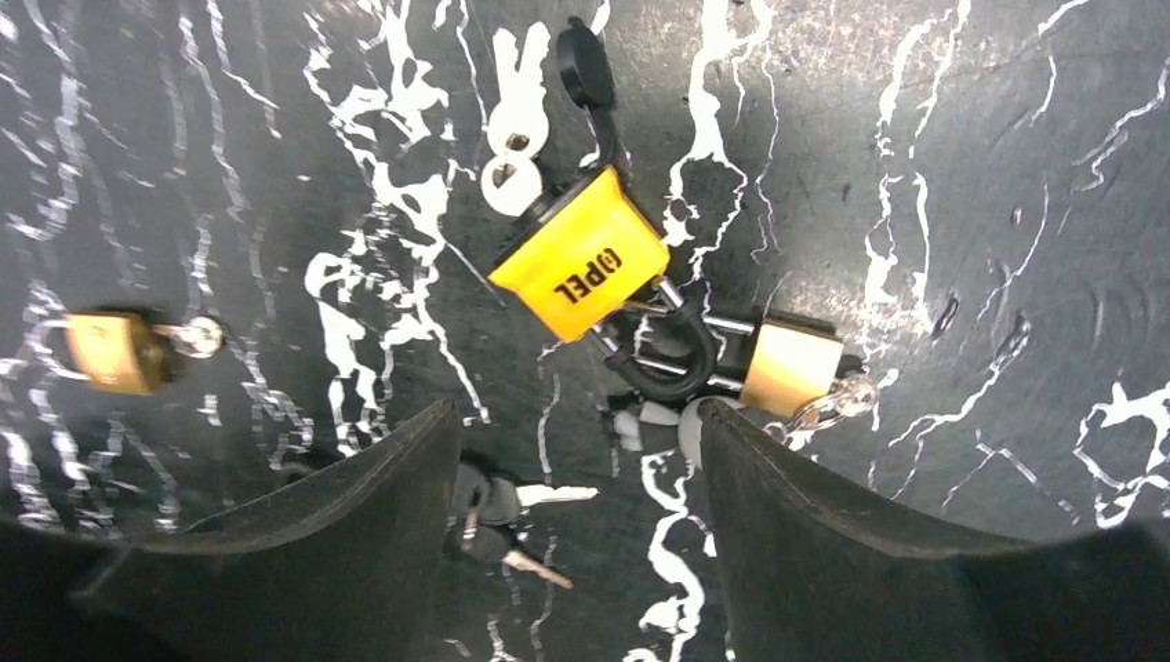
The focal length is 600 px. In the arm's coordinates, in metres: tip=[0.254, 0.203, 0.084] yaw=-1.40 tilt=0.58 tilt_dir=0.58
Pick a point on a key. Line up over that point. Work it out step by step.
Key: pixel (493, 548)
Spot straight below the gripper: (622, 334)
Offset right in the picture ~ -0.056 m
Offset up in the picture ~ -0.105 m
Picture right, in the arm's axes = (cos(yaw), sin(yaw)) = (cos(-1.40), sin(-1.40)) = (0.170, -0.985)
Picture up, in the arm's axes = (-sin(yaw), cos(yaw)) = (0.985, 0.170)
Move = offset right * picture right + offset up * picture up = -0.056 * (0.170, -0.985) + (-0.105) * (0.985, 0.170) = (-0.113, 0.037) m
New position = tip + move = (0.254, 0.203) + (-0.113, 0.037) = (0.141, 0.240) m
Length of the move = sqrt((-0.113)**2 + 0.037**2) = 0.119 m
Lined up already (within 0.02 m)? 0.119 >= 0.02, so no
